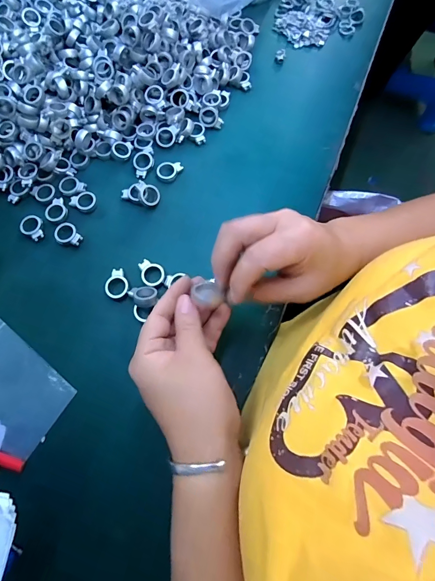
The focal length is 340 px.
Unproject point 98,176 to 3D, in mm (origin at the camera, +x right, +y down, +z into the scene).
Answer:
(-159, -152, 410)

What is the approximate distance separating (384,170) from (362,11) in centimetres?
89.7

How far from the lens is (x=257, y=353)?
373 mm

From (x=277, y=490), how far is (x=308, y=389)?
5.5 cm

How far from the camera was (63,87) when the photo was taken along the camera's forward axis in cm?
37.9

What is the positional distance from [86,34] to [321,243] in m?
0.446

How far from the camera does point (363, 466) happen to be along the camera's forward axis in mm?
177

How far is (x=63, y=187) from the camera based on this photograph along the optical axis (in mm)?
394

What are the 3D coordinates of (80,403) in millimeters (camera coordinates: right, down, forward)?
(-138, 105, 345)

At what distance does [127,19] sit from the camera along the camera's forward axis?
0.394m

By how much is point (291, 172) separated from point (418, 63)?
1451mm

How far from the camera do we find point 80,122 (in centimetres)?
40.2

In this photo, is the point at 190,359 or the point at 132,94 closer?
the point at 190,359

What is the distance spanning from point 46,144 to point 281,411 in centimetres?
40.3

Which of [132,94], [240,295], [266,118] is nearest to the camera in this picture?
[240,295]

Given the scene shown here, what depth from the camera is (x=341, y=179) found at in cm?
132.2

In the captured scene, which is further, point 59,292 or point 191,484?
point 59,292

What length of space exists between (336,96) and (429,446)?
0.455 m

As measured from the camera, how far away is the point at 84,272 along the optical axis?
0.373 meters

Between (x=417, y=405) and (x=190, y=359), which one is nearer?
(x=417, y=405)

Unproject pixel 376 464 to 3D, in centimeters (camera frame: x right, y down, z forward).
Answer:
(6.6, 7.1, 17.6)

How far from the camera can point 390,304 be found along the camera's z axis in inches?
8.96

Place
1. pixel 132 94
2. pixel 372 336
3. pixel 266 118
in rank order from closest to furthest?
pixel 372 336
pixel 132 94
pixel 266 118
